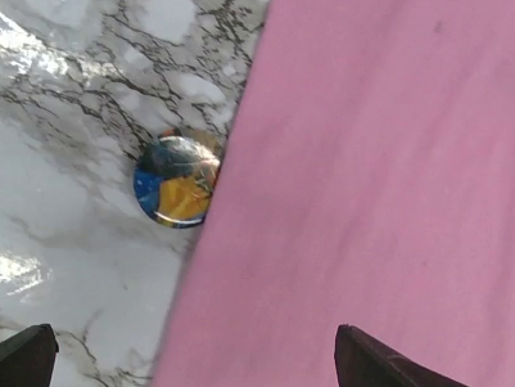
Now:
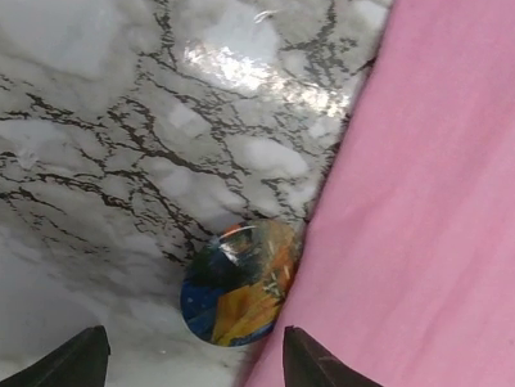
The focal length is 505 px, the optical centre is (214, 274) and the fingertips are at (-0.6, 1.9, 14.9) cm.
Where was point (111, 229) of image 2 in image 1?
[87, 131]
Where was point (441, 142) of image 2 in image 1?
[325, 82]
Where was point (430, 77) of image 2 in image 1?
[309, 35]
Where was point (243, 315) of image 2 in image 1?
[181, 201]
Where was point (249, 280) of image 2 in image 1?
[183, 173]
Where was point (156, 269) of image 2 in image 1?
[118, 163]
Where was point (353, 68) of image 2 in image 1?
[251, 28]
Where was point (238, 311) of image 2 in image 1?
[176, 197]
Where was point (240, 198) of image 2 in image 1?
[176, 116]
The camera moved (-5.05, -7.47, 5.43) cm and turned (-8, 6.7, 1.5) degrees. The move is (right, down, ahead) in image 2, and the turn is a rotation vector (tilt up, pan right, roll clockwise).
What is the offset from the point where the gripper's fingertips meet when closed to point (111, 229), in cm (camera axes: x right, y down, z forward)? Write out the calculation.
Same point in image 1: (87, 131)
Lens distortion: small
With the camera's turn undone = (87, 131) rotated by (8, -6.7, -1.5) degrees = (8, 48)
Parallax in y = 48 − 229 = -181 px
Pixels from centre = 48 − 274 = -226 px
Depth = (focal length × move down − pixels from centre × move ahead) / parallax = (505 × (-7.47) − (-226) × 5.43) / (-181) = (-3772.35 − (-1227.18)) / (-181) = -2545.17 / (-181) = 14.1 cm
Right of the camera = (x − centre x) × depth / focal length = (111 − 214) × 14.1 / 505 = -2.9 cm
Down from the camera = (y − centre y) × depth / focal length = (229 − 274) × 14.1 / 505 = -1.3 cm
Offset = (right, down, depth) − fingertips = (-2.9, -1.3, 14.1) − (-0.6, 1.9, 14.9) = (-2.3, -3.2, -0.8) cm
Between the fingers? no
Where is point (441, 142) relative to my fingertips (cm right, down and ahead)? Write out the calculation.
Same point in image 1: (325, 82)
Lens distortion: small
With the camera's turn undone = (325, 82) rotated by (8, -6.7, -1.5) degrees = (263, -2)
Parallax in x = 263 − 441 = -178 px
Pixels from centre = 263 − 214 = 49 px
Depth = (focal length × move right − pixels from centre × move ahead) / parallax = (505 × (-5.05) − 49 × 5.43) / (-178) = (-2550.25 − 266.07) / (-178) = -2816.32 / (-178) = 15.8 cm
Right of the camera = (x − centre x) × depth / focal length = (441 − 214) × 15.8 / 505 = 7.1 cm
Down from the camera = (y − centre y) × depth / focal length = (142 − 274) × 15.8 / 505 = -4.1 cm
Offset = (right, down, depth) − fingertips = (7.1, -4.1, 15.8) − (-0.6, 1.9, 14.9) = (7.7, -6.0, 0.9) cm
Between the fingers? no
